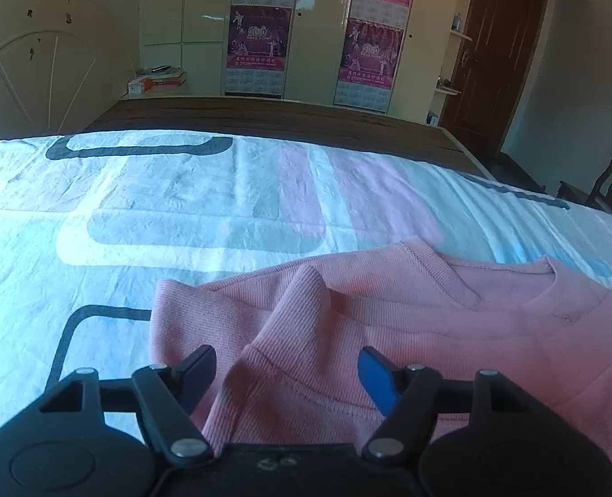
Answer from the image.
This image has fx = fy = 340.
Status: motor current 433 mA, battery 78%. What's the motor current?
The motor current is 433 mA.

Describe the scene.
A pink long-sleeved garment lies on a pale blue patterned sheet, with a black gripper in front of it. Behind are cream panels with two calendar-like posters, a small stack of items on the left, and a brown door on the right.

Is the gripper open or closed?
Open

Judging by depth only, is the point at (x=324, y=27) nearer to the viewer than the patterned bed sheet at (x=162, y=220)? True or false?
False.

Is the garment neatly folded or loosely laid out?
Loosely laid out, with creases

